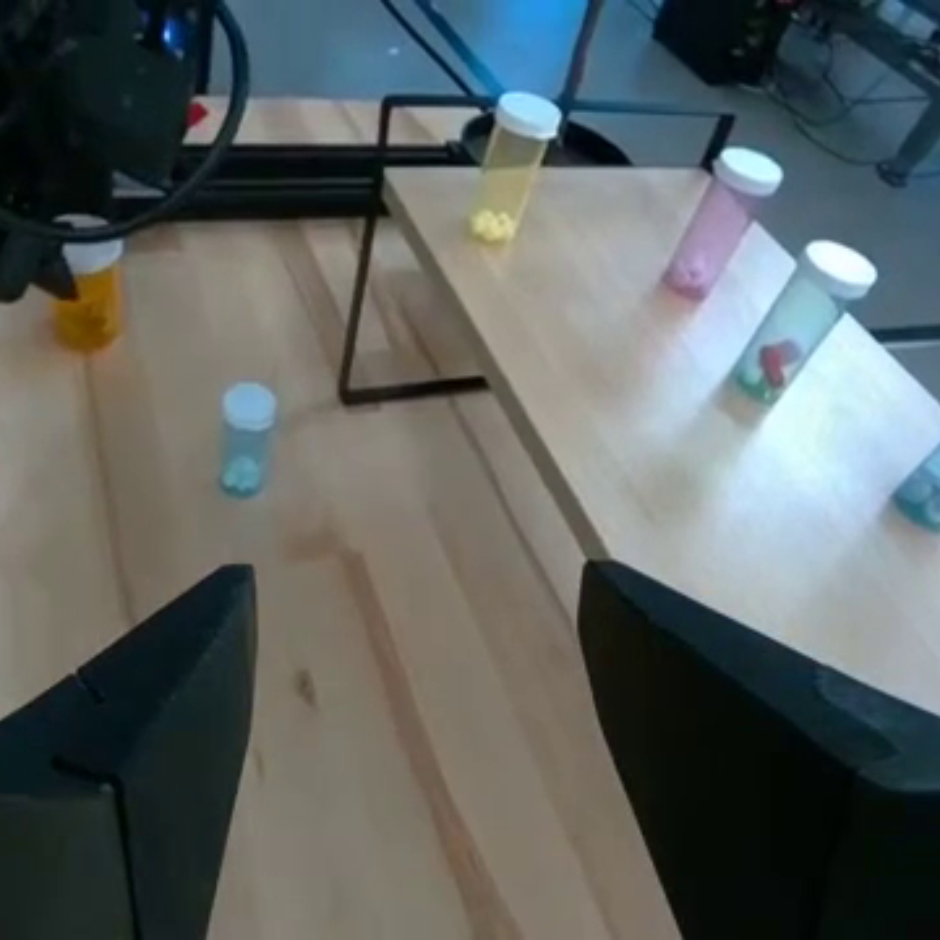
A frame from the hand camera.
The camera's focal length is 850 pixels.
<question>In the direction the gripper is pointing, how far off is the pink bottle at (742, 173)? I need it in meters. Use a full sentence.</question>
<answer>Along the gripper's pointing direction, the pink bottle at (742, 173) lies ahead of the fingertips by 0.269 m.</answer>
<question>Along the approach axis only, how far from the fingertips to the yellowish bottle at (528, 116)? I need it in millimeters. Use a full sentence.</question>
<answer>Only counting the approach direction, the yellowish bottle at (528, 116) is forward of the fingertip plane by 278 mm.</answer>
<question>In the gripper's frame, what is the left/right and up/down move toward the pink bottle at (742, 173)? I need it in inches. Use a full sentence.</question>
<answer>The in-plane displacement from the gripper axis to the pink bottle at (742, 173) amounts to 5.8 in right and 1.8 in up.</answer>
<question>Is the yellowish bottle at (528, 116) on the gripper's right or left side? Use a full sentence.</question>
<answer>Horizontally, the yellowish bottle at (528, 116) is offset from the gripper to the right.</answer>
